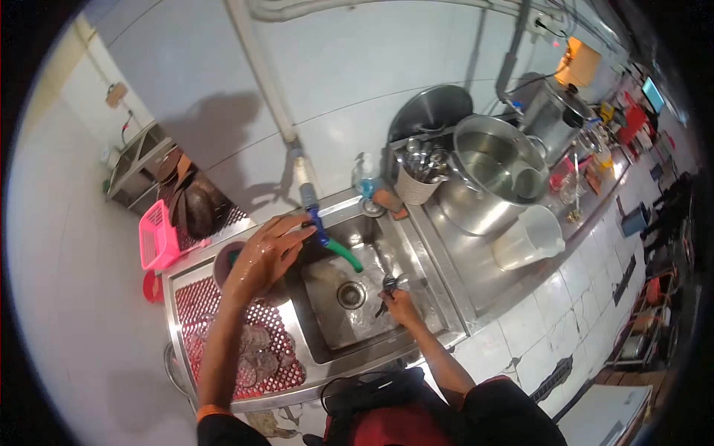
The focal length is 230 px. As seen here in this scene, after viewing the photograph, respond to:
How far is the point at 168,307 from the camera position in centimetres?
63.1

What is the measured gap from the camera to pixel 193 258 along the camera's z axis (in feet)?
2.360

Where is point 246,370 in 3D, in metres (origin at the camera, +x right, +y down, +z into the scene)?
(-0.359, 0.456, 0.562)

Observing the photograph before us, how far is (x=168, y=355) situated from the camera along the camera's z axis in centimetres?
117.5

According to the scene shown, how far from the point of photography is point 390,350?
2.000ft

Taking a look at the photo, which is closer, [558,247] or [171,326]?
[558,247]

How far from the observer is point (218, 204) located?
0.704 m

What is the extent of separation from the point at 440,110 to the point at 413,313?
0.595m

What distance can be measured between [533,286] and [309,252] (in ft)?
3.048

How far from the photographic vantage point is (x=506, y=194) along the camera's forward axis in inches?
26.49

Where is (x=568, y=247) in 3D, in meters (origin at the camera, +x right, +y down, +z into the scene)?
(0.846, 0.079, 0.629)

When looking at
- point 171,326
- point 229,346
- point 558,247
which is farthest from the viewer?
point 171,326

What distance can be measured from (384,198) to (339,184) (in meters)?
0.158

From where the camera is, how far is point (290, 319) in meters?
0.633

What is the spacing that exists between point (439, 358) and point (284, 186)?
60.9 cm

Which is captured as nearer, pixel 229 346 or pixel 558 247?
pixel 229 346

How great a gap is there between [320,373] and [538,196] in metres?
0.837

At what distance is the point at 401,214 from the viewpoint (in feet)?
2.429

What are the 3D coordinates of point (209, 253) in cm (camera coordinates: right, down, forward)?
(-56.2, 9.9, 73.0)

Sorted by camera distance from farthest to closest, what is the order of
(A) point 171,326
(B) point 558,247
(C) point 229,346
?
(A) point 171,326
(B) point 558,247
(C) point 229,346

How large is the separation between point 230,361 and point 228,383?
4.4cm

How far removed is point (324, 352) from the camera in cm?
83.7
